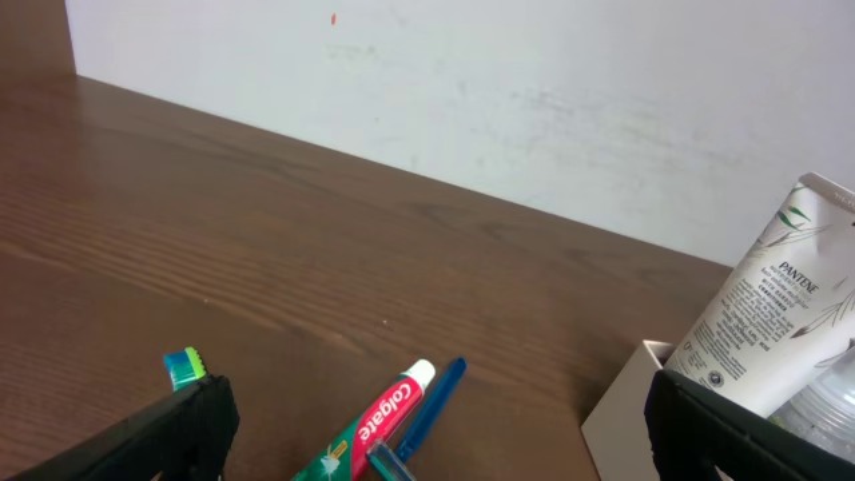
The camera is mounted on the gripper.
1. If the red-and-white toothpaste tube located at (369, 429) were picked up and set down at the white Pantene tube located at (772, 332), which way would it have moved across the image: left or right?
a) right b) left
a
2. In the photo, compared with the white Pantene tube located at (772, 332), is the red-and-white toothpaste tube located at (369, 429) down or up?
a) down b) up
a
